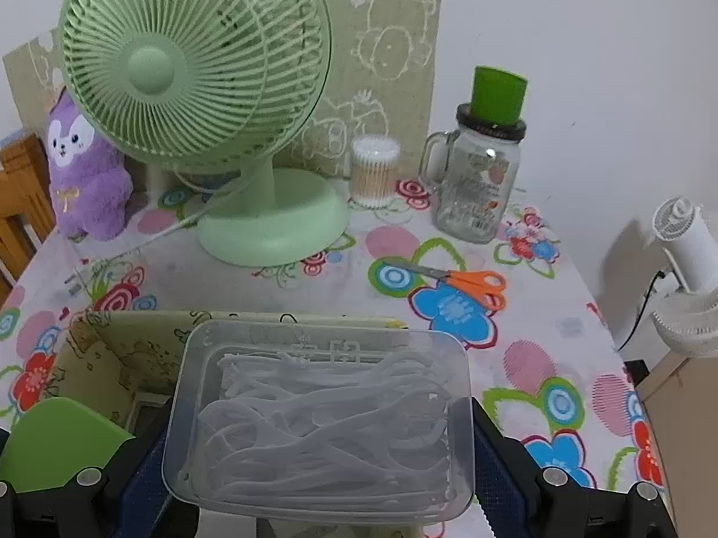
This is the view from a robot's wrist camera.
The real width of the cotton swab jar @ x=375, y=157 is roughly 5.4 centimetres.
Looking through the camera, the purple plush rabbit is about 34.8 centimetres away.
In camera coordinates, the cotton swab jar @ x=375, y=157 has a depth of 36.3 centimetres.
